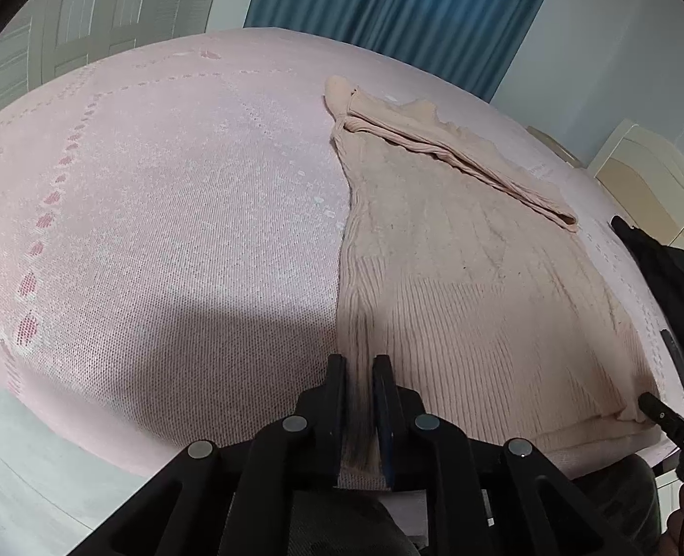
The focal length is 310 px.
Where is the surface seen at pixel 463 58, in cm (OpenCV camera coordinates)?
(84.5, -158.8, 163.2)

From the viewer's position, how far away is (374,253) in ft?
0.585

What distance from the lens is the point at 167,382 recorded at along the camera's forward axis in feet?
0.329

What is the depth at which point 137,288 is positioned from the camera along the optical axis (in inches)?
4.76

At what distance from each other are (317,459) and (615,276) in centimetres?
57.5

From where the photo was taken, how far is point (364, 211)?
8.10 inches

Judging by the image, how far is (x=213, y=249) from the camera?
15.0cm

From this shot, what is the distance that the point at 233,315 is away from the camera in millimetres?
130

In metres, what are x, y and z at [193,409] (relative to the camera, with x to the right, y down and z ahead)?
(-0.057, 0.049, 0.098)

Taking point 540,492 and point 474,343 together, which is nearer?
point 540,492

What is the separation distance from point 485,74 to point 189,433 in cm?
247.4

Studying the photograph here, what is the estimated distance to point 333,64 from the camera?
63.3 centimetres

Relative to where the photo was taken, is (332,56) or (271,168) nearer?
(271,168)

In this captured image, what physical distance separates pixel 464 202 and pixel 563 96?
2.530 metres

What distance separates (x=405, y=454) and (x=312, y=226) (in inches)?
5.71

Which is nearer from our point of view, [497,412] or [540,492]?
[540,492]

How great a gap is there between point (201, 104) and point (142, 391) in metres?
0.307

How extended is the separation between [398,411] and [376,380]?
1.9 cm

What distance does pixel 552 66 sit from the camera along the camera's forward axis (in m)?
1.474

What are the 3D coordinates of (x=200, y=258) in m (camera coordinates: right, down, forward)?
(-0.072, -0.010, 0.144)

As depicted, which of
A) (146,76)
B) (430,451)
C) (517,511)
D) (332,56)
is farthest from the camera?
(332,56)

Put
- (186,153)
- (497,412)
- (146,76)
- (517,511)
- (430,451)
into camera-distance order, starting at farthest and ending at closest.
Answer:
(146,76) → (186,153) → (497,412) → (430,451) → (517,511)

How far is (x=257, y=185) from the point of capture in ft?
0.646
